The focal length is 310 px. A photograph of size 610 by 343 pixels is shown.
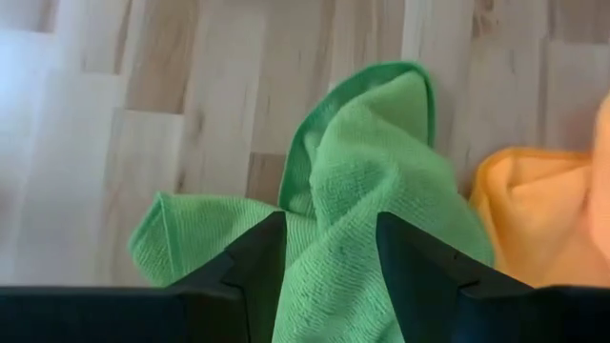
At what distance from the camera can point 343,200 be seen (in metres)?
0.13

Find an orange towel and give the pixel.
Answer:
(534, 210)

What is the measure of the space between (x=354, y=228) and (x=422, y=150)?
5.0 centimetres

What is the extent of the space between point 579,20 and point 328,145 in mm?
196

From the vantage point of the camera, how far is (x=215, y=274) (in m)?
0.06

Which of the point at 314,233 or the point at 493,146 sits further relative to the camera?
the point at 493,146

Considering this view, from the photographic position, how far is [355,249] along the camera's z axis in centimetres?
12.7

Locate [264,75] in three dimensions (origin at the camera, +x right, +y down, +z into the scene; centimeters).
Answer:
(-2.7, -6.2, 19.4)

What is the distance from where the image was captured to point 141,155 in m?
0.19

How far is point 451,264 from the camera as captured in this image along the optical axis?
68 mm

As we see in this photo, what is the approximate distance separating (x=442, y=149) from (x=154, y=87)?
0.18 meters

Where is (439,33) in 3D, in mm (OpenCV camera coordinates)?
(85, -90, 196)

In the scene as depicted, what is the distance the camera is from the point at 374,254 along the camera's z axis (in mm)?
127

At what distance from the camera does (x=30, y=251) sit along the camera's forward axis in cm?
18.6

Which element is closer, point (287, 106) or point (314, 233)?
point (314, 233)

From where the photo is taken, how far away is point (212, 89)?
194 millimetres

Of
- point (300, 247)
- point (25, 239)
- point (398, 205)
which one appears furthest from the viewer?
point (25, 239)

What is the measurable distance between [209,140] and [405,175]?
123 millimetres
